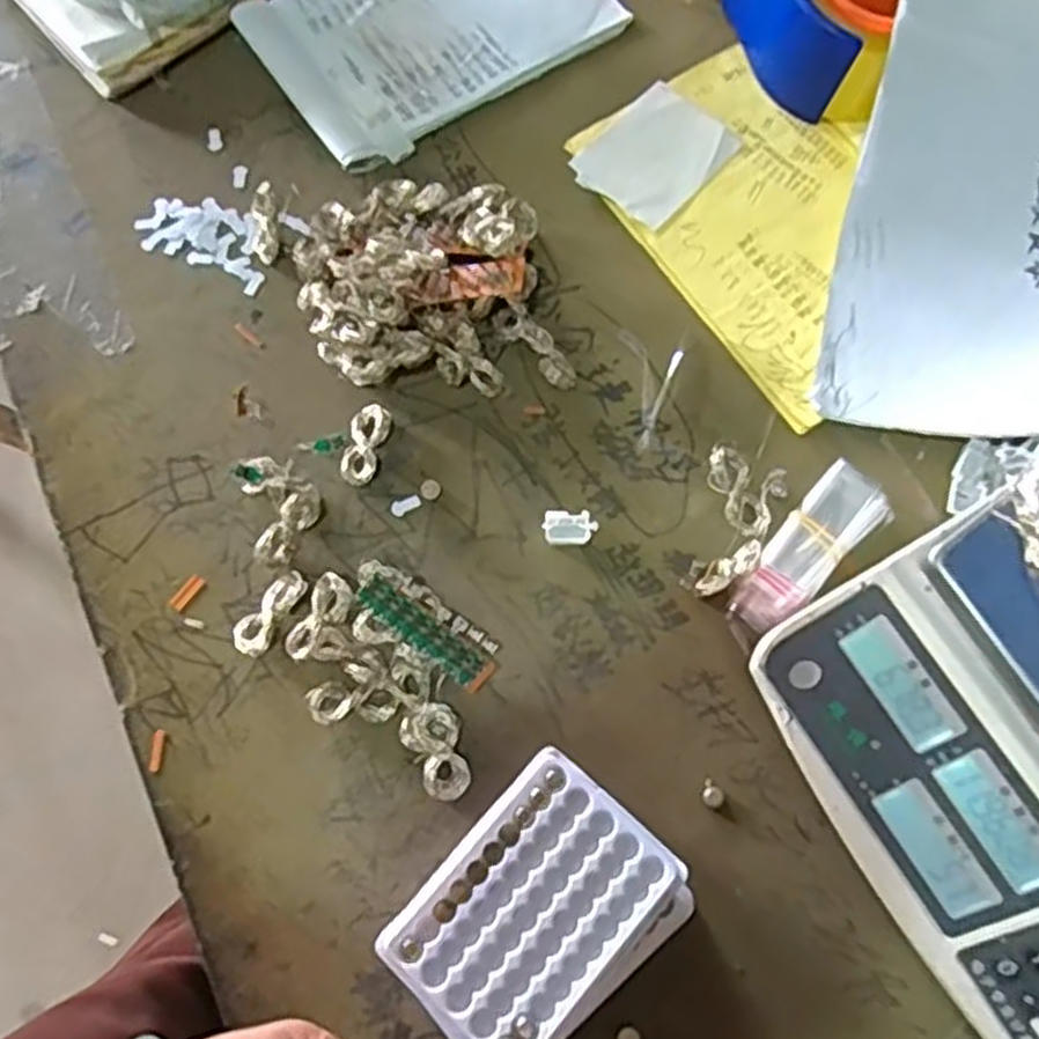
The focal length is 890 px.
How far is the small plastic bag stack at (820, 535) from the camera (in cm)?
51.7
